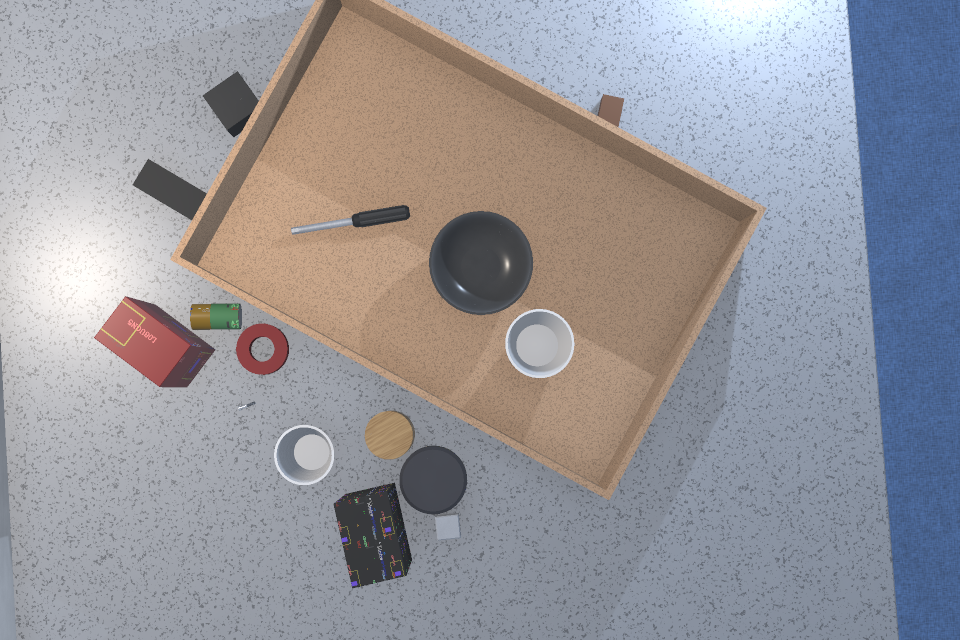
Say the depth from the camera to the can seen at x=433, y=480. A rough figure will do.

6 ft.

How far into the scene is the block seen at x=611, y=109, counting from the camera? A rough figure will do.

6 ft.

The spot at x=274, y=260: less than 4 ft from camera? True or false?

False.

